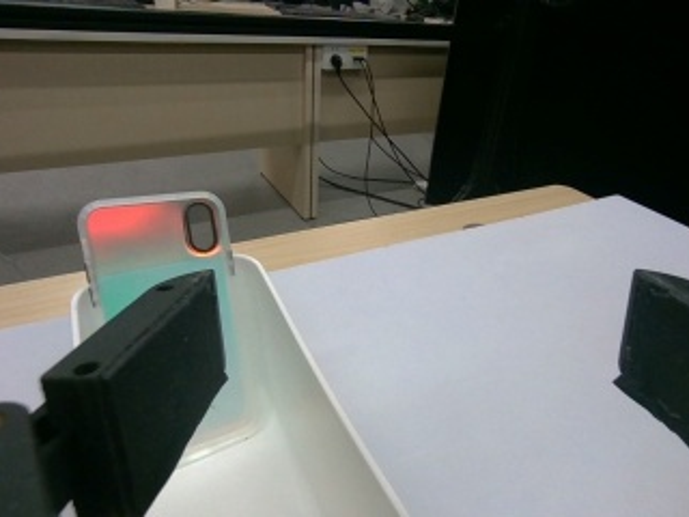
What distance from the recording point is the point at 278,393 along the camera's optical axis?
283 mm

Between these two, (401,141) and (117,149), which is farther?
(401,141)

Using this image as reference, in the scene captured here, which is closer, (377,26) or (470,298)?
(470,298)

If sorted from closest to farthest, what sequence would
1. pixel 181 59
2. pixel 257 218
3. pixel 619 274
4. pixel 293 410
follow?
pixel 293 410, pixel 619 274, pixel 181 59, pixel 257 218

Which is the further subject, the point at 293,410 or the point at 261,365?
the point at 261,365

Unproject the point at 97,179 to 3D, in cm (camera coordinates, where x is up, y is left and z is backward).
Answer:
(36.7, 114.4, -228.0)

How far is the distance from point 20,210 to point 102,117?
0.779 metres

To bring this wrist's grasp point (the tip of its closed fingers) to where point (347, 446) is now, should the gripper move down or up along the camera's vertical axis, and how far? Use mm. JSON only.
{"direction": "down", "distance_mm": 67}

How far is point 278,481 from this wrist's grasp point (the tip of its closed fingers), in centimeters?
20.2

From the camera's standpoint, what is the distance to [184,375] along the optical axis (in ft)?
0.246

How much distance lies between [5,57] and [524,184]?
1502 millimetres

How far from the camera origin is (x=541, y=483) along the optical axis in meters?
0.269

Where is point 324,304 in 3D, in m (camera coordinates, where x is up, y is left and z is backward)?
(-0.040, 0.017, -0.409)

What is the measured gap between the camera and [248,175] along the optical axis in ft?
7.920

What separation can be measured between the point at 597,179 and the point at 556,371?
991 millimetres

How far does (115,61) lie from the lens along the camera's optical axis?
1.442 metres

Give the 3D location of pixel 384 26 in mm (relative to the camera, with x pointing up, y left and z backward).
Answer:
(802, -141, -1608)

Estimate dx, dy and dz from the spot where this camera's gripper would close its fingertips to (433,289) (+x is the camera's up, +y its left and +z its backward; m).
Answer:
(-0.022, -0.065, -0.323)

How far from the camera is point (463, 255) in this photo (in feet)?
1.615

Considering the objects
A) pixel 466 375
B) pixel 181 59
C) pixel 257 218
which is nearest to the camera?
pixel 466 375

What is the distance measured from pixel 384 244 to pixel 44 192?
6.883 ft

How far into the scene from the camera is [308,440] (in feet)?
0.781

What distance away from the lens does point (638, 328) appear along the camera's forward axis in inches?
3.37

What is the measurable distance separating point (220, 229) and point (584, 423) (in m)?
0.272

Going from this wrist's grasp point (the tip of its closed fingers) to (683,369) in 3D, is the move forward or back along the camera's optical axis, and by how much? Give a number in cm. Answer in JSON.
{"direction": "back", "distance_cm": 3.8}

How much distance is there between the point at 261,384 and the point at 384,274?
0.594ft

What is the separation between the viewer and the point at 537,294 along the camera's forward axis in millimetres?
436
